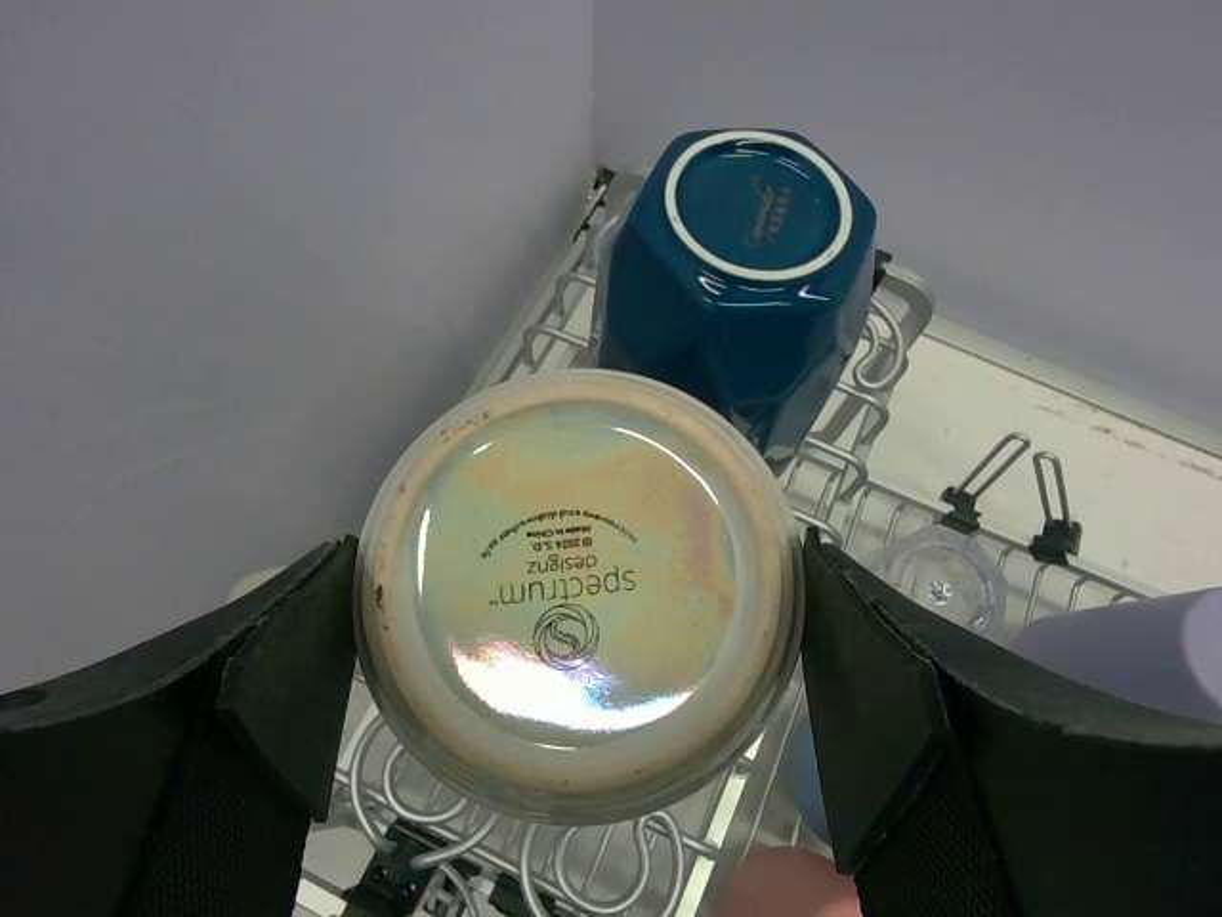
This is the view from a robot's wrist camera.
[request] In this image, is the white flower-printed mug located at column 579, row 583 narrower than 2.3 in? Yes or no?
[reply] no
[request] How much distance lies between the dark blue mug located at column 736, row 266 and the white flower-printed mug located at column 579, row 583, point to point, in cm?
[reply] 8.7
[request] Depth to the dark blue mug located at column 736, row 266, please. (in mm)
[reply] 175
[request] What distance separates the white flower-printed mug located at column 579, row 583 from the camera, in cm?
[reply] 13.3
